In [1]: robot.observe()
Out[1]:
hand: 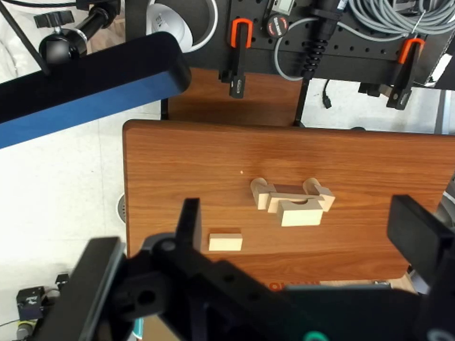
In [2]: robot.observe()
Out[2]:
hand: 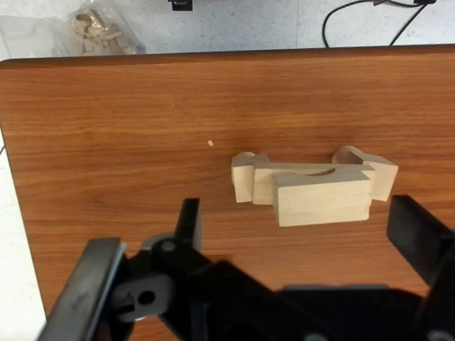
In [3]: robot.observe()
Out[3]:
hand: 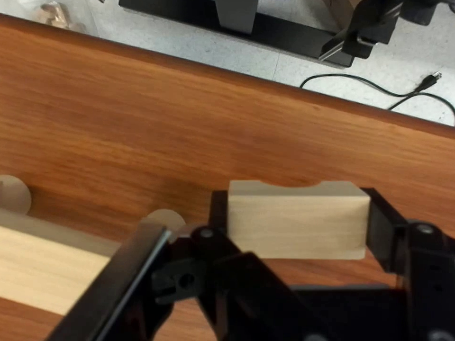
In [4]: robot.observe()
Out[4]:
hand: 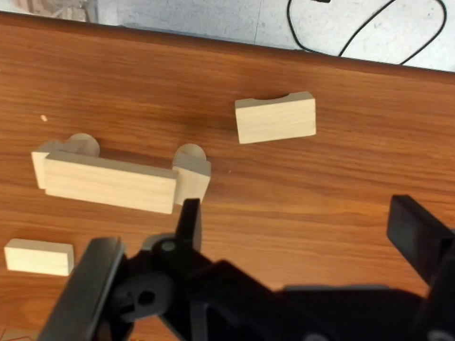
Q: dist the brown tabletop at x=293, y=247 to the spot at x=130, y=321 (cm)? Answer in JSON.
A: {"value_cm": 29.9}
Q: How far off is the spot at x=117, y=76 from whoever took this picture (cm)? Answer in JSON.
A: {"value_cm": 30.7}
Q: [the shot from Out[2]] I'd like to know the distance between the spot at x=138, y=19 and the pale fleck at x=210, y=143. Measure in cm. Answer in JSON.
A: {"value_cm": 82.3}
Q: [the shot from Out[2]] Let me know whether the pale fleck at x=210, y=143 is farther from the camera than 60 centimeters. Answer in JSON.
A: {"value": false}
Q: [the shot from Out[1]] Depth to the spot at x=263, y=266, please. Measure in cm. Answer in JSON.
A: {"value_cm": 74.9}
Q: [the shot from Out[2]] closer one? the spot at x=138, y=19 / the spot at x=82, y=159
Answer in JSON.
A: {"value": "spot at x=82, y=159"}
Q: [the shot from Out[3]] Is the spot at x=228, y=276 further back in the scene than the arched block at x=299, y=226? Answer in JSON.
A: {"value": false}
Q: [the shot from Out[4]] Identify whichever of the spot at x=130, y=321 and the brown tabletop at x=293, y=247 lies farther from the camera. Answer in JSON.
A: {"value": "brown tabletop at x=293, y=247"}
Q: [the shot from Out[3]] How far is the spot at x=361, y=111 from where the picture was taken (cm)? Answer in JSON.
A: {"value_cm": 21.2}
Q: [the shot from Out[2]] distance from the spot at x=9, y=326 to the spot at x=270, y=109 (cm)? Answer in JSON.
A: {"value_cm": 155.4}
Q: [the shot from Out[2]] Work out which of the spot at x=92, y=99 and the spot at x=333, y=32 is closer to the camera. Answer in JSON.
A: {"value": "spot at x=92, y=99"}
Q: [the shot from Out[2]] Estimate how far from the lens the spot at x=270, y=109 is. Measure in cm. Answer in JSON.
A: {"value_cm": 33.4}
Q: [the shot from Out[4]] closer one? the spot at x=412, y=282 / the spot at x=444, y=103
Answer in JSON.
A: {"value": "spot at x=444, y=103"}
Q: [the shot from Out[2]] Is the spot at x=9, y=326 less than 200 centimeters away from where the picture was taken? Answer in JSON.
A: {"value": true}
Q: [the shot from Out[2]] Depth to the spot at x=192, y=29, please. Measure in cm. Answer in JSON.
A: {"value_cm": 103.2}
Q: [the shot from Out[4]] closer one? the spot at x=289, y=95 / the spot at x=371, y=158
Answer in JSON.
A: {"value": "spot at x=289, y=95"}
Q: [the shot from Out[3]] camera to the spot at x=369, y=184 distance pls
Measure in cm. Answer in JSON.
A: {"value_cm": 22.2}
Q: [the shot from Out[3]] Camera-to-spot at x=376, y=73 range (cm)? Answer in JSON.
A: {"value_cm": 93.3}
